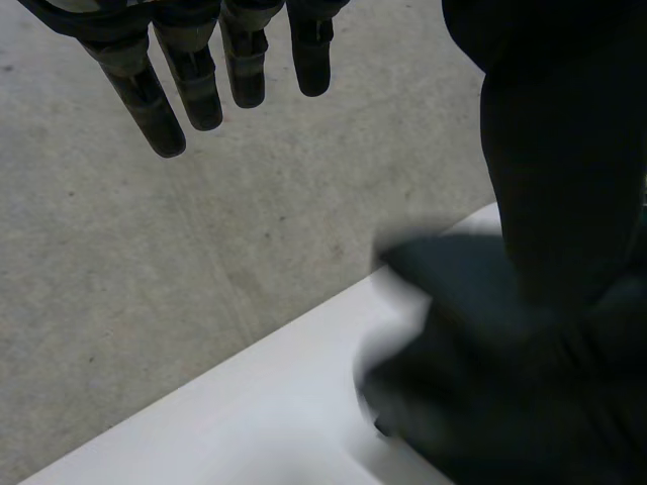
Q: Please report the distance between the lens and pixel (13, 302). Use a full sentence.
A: As far as I can tell, pixel (13, 302) is 0.505 m from the camera.
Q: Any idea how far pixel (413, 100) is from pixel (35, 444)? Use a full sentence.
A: Between pixel (413, 100) and pixel (35, 444), the distance is 0.855 m.
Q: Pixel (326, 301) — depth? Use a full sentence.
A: From the lens, pixel (326, 301) is about 0.718 m away.
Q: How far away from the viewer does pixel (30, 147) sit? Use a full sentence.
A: From the viewpoint of this photo, pixel (30, 147) is 0.514 m away.
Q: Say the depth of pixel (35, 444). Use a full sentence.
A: Pixel (35, 444) is at a depth of 0.514 m.
